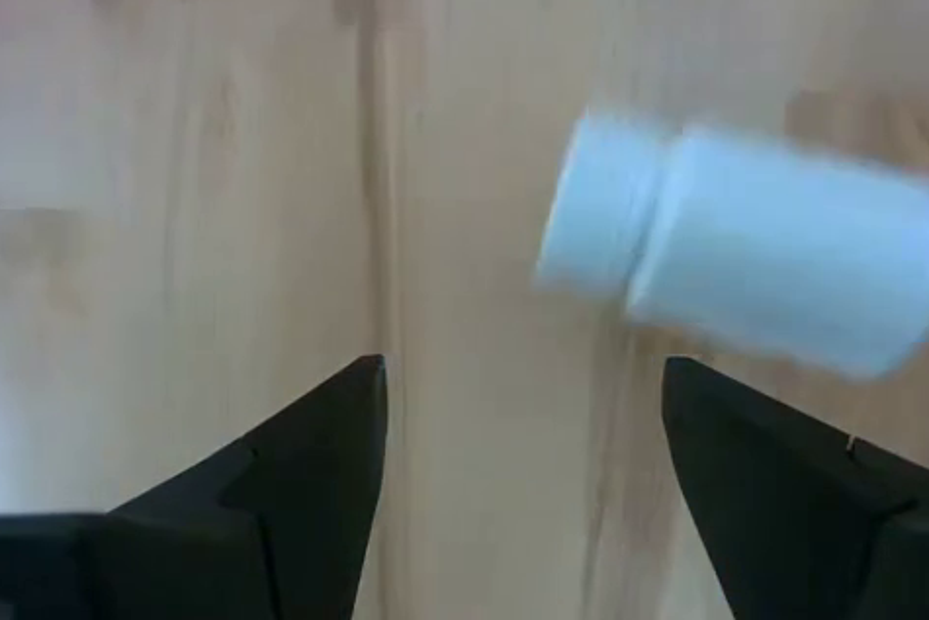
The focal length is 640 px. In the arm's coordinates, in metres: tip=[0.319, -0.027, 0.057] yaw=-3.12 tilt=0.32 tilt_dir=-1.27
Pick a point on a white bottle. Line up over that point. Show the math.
White bottle: pixel (769, 245)
Going straight down, the gripper lands at: (529, 336)
Gap right in the image ≈ 0.047 m
Gap up in the image ≈ 0.024 m
Image right, in the arm's axes = (cos(yaw), sin(yaw)) = (cos(-3.12), sin(-3.12)) = (-1.000, -0.022)
Image up, in the arm's axes = (-sin(yaw), cos(yaw)) = (0.022, -1.000)
Move = gap right × image right + gap up × image up = 0.047 × (-1.000, -0.022) + 0.024 × (0.022, -1.000) = (-0.046, -0.025) m
Target = tip + move = (0.319, -0.027) + (-0.046, -0.025) = (0.273, -0.052) m
Length of the move = √((-0.046)² + (-0.025)²) = 0.052 m
Lined up to begin with (within 0.02 m)? 0.052 ≥ 0.02, so no
